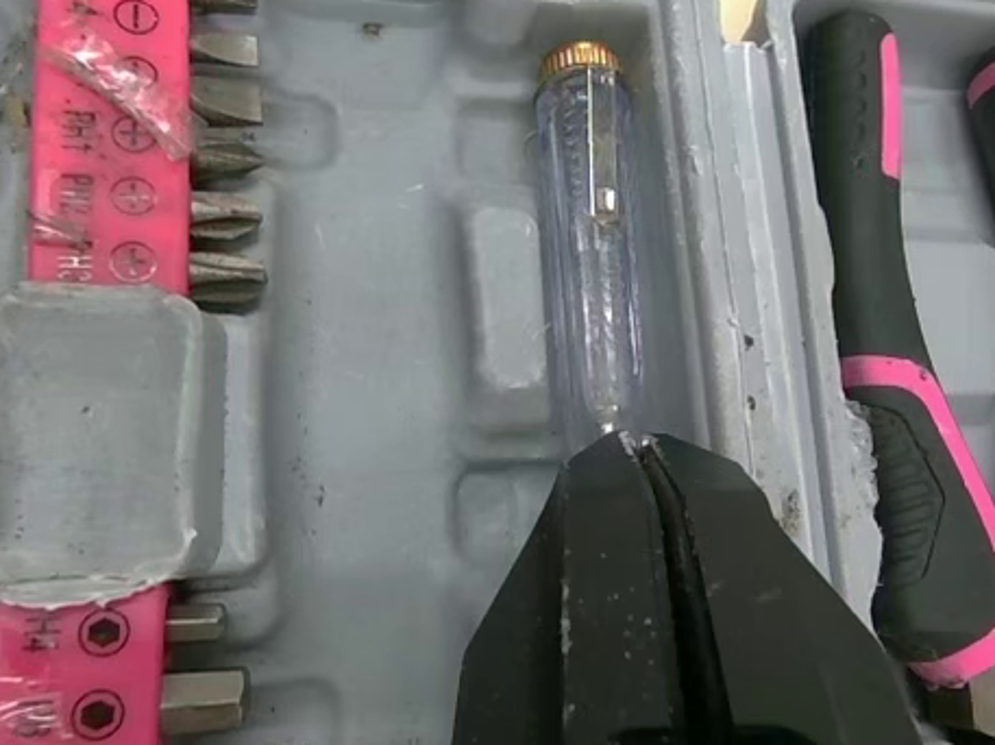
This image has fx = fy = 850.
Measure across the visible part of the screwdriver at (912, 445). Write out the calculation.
Real span ≈ 9.8 cm
Opposite edges: (812, 30), (969, 678)
Apparent span = √((969 − 812)² + (678 − 30)²) = 667 px
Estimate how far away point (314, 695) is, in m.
0.093
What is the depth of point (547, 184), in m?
0.116
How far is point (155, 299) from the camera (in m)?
0.093
